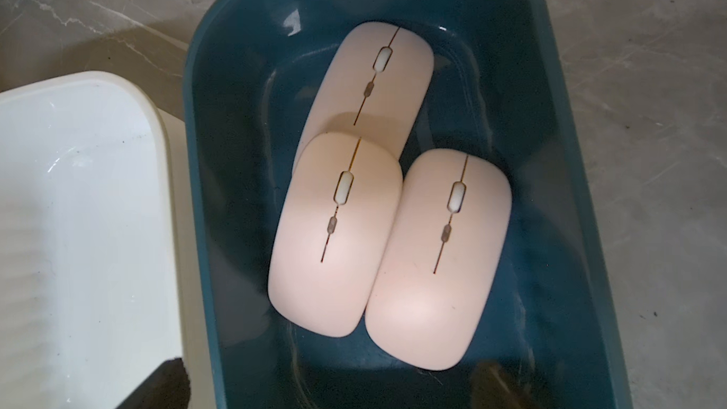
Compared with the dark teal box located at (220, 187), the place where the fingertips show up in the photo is lower.
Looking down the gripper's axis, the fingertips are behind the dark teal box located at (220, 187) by 10 centimetres.
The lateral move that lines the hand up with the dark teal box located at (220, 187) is 5 centimetres to the left.
